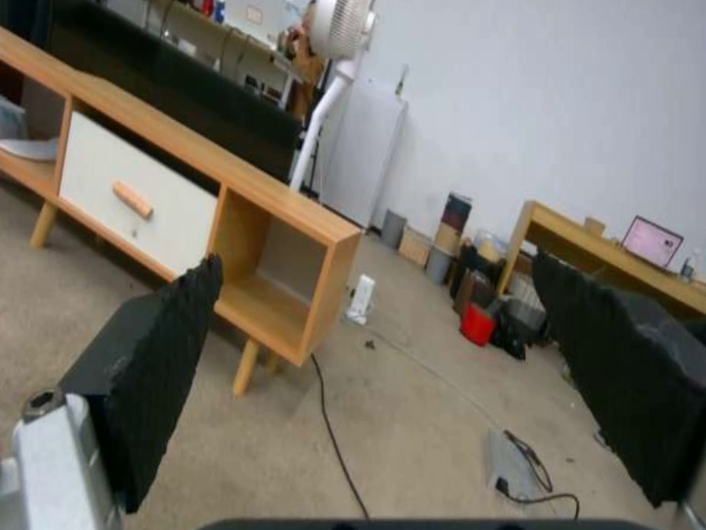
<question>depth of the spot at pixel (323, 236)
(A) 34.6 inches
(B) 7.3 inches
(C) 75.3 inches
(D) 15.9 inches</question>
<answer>(A)</answer>
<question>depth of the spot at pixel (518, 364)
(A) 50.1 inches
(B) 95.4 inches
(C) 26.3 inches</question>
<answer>(B)</answer>
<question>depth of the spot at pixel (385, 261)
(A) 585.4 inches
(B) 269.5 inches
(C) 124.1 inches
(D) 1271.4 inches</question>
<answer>(C)</answer>
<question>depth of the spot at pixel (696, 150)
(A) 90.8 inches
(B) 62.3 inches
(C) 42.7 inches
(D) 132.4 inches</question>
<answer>(D)</answer>
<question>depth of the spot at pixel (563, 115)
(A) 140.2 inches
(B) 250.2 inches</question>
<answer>(A)</answer>
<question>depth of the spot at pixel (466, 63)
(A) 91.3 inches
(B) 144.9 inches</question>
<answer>(B)</answer>
